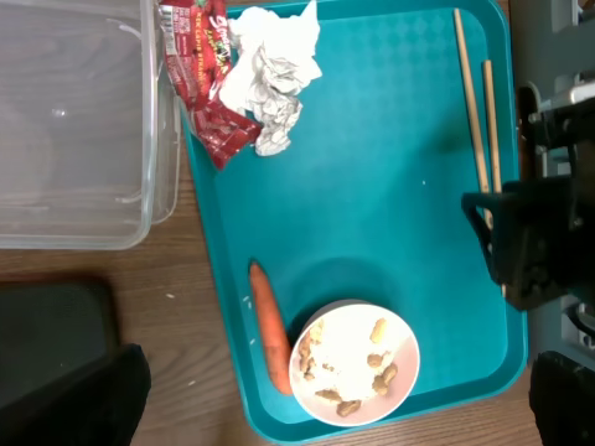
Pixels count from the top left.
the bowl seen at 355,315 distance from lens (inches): 15.4
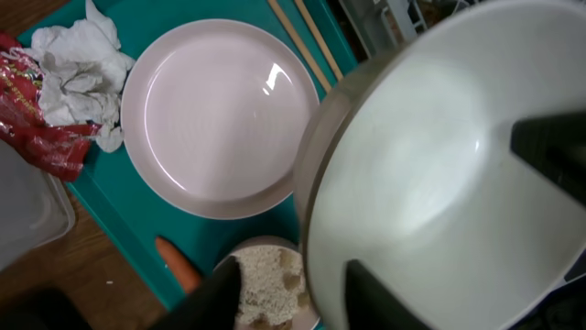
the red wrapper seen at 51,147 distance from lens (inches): 10.3
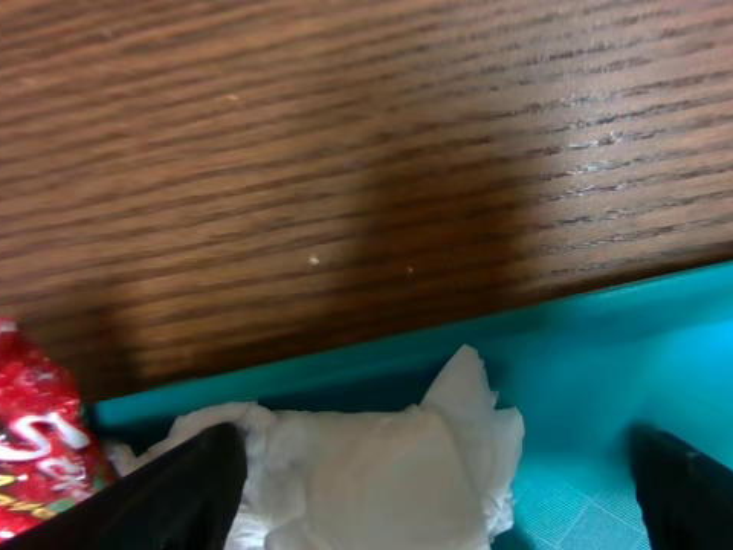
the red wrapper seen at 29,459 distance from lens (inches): 3.6
